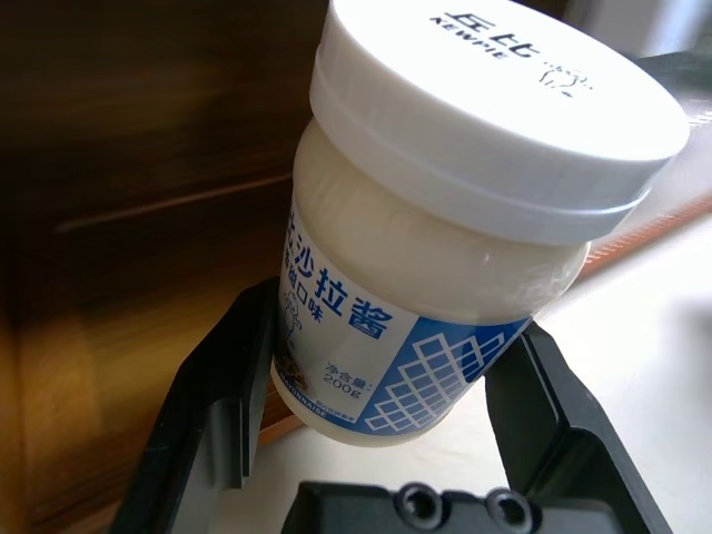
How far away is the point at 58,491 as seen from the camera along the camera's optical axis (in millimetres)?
120

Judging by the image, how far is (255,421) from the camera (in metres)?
0.08

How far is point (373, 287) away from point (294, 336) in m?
0.03

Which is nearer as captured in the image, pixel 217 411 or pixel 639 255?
pixel 217 411

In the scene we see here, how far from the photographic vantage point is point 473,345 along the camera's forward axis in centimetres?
7.2

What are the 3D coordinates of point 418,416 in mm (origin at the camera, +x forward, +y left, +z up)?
(89, -13, -30)

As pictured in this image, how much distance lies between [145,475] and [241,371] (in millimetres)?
21

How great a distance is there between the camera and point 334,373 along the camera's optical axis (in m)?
0.08

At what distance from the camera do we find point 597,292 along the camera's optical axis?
22.9 cm

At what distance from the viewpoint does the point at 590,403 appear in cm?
7.4

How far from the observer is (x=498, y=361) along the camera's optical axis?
3.69 inches

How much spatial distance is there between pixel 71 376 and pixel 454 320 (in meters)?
0.14

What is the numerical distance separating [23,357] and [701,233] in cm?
36.0

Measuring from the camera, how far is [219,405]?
0.226 feet

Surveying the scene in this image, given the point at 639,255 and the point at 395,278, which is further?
the point at 639,255

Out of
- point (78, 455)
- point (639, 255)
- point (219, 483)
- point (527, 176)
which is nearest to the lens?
point (527, 176)

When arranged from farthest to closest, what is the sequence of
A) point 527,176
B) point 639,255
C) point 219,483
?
point 639,255 > point 219,483 > point 527,176

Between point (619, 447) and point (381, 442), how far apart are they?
1.85 inches

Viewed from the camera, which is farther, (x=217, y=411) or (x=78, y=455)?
(x=78, y=455)

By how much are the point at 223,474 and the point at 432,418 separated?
43 millimetres

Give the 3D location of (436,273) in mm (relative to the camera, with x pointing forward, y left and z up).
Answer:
(61, -11, -1)

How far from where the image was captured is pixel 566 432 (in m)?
0.07

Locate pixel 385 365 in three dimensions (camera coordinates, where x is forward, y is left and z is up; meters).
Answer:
(0.076, -0.005, -0.017)
